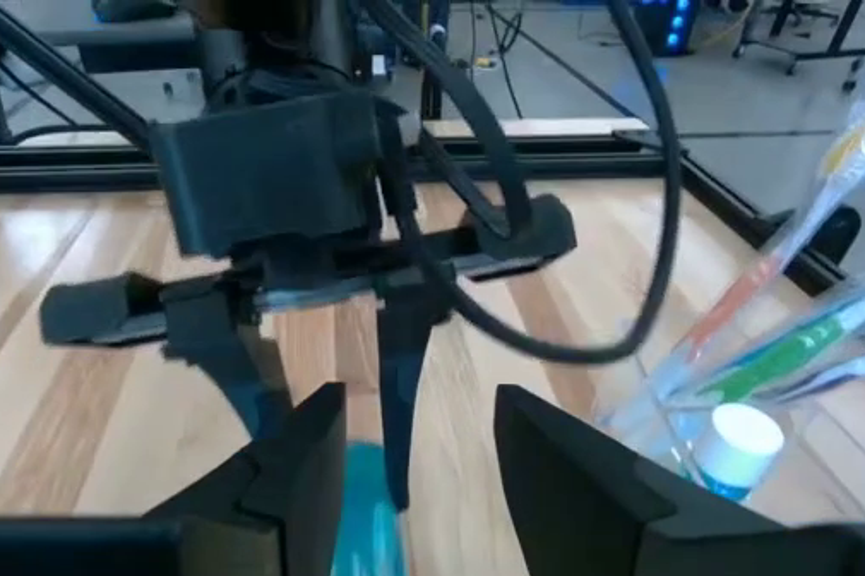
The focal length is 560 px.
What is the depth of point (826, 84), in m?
3.691
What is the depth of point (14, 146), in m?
0.584
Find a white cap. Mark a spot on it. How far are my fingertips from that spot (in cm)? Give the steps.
Where the fingertips would meet: pixel (422, 405), depth ≈ 10.9 cm
White cap: pixel (739, 444), depth ≈ 18.9 cm
Ahead = object depth − fingertip depth = 18.9 − 10.9 = 8.0 cm
Right of the fingertips ≈ 11.6 cm
Down from the fingertips ≈ 2.7 cm
Distance = √(ahead² + right² + down²) = √(8.0² + 11.6² + 2.7²) = 14.3 cm
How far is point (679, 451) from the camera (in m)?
0.208
